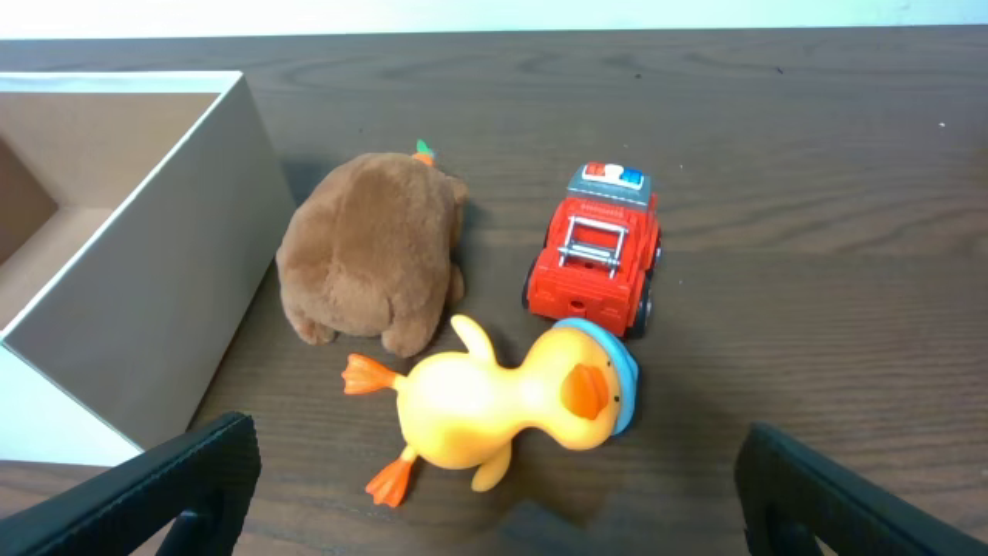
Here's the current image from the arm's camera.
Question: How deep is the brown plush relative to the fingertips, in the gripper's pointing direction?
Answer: The brown plush: 0.14 m.

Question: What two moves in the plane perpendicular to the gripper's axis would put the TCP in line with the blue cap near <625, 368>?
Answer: Move the gripper 0.06 m to the right and 0.05 m down.

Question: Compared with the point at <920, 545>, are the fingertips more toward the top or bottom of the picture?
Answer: The fingertips are closer to the top edge than the point at <920, 545>.

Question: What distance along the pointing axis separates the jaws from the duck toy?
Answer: The duck toy is 0.09 m ahead.

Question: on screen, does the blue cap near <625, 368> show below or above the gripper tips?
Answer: In the picture, the blue cap near <625, 368> is above the gripper tips.

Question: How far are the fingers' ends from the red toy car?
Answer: Looks like 0.15 m.

